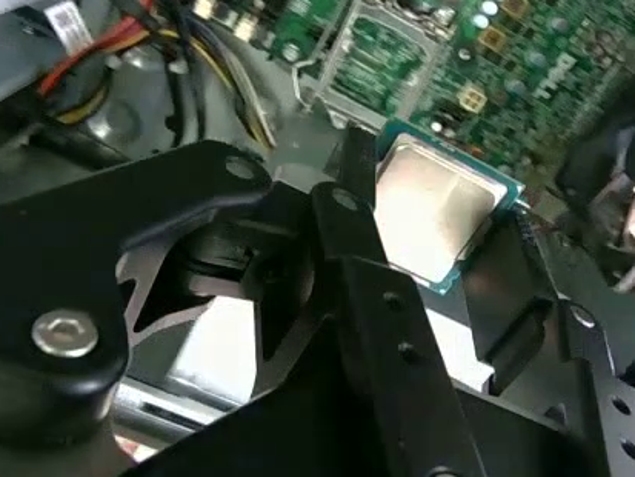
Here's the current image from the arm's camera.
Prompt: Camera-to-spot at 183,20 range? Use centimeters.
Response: 29.8cm.

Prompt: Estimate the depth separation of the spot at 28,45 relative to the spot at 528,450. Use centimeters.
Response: 22.4cm.

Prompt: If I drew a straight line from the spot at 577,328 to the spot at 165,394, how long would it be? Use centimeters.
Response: 17.0cm.

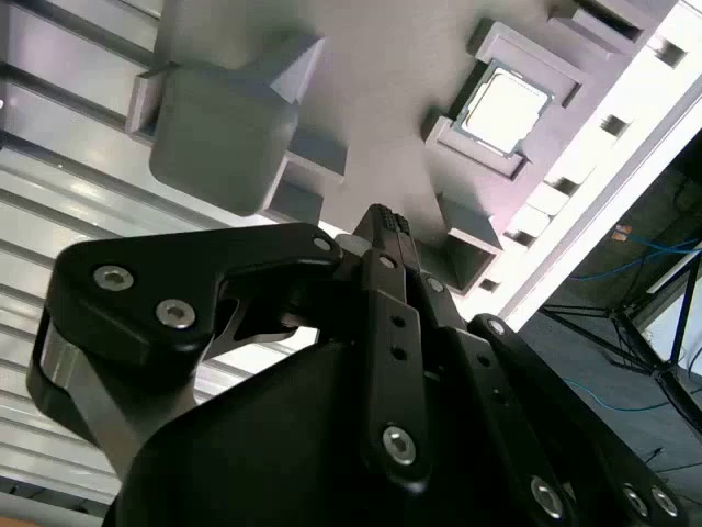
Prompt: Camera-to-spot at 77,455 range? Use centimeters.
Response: 41.6cm.

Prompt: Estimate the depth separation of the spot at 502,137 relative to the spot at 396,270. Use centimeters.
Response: 9.8cm.

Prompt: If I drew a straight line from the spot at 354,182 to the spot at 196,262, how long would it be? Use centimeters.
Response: 17.4cm.

